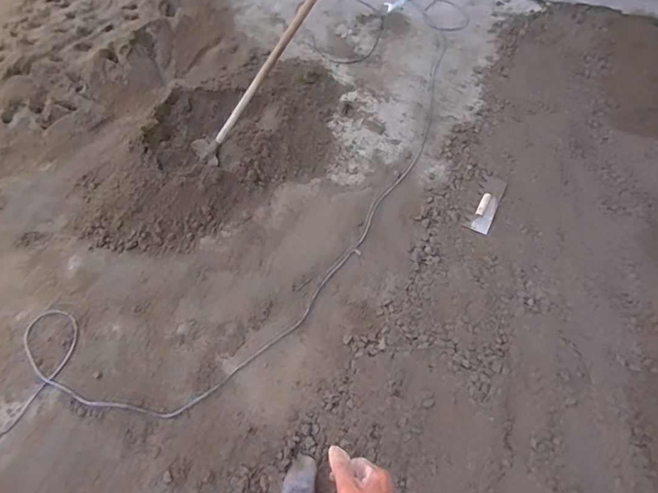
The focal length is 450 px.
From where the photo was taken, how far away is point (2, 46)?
2133 millimetres

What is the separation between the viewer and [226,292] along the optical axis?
1684 mm

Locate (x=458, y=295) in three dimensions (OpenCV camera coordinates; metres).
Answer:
(0.473, 0.178, 1.631)

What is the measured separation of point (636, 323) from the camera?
153.8 cm

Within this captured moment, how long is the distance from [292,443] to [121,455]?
1.739ft

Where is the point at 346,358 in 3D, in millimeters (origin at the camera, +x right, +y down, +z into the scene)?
(61, 385, 1544)

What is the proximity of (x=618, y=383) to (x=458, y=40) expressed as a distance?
1.81m

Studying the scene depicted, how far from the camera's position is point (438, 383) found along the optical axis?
57.59 inches

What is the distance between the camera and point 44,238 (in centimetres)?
179.0

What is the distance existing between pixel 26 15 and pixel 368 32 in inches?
66.98

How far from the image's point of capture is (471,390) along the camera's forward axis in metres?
1.45

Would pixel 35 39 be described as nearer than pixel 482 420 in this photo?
No

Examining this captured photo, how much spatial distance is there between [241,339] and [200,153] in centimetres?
84.5

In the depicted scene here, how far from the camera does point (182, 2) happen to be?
2.39 meters

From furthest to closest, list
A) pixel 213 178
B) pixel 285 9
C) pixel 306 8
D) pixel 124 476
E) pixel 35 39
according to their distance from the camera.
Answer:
1. pixel 285 9
2. pixel 35 39
3. pixel 213 178
4. pixel 306 8
5. pixel 124 476

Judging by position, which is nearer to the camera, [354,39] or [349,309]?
[349,309]

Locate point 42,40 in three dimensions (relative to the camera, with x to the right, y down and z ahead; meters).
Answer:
(-1.360, -0.978, 2.119)

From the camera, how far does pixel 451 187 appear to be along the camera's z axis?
1.88 m

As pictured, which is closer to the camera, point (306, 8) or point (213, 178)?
point (306, 8)

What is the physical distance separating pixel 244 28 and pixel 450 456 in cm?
225.8

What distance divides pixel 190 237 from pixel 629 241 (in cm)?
171.6

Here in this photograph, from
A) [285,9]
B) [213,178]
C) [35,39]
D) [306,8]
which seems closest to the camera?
[306,8]

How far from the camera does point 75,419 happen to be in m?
1.44
